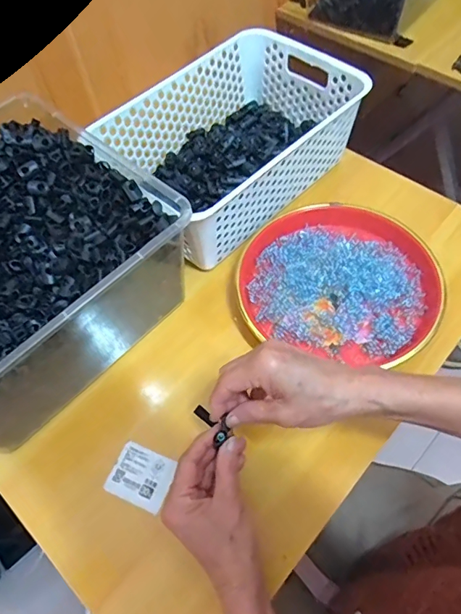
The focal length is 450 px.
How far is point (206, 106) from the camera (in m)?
0.520
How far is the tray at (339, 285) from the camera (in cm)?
51.0
